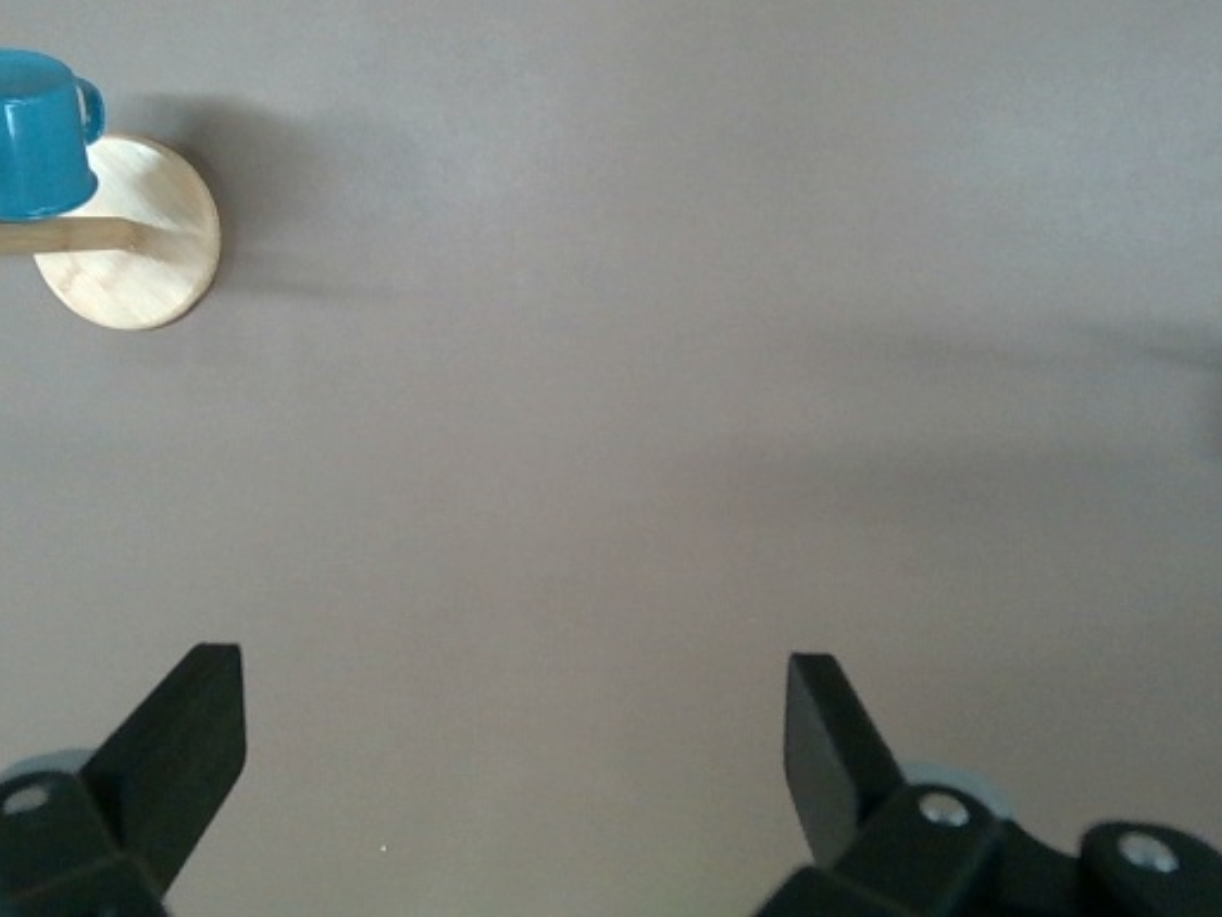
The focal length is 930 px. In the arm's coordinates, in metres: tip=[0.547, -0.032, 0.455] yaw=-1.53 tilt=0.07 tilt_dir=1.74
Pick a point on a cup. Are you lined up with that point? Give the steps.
Cup: pixel (20, 117)
Spot straight below the gripper: (609, 381)
Error right in the picture ≈ -0.290 m
Error up in the picture ≈ 0.159 m
Picture right, in the arm's axes = (cos(yaw), sin(yaw)) = (cos(-1.53), sin(-1.53)) = (0.041, -0.999)
Picture up, in the arm's axes = (-sin(yaw), cos(yaw)) = (0.999, 0.041)
Move = error right * picture right + error up * picture up = -0.290 * (0.041, -0.999) + 0.159 * (0.999, 0.041) = (0.147, 0.296) m
Target = tip + move = (0.547, -0.032) + (0.147, 0.296) = (0.694, 0.264) m
Distance to move = sqrt(0.147^2 + 0.296^2) = 0.330 m
Lined up (within 0.02 m)? 0.330 >= 0.02, so no
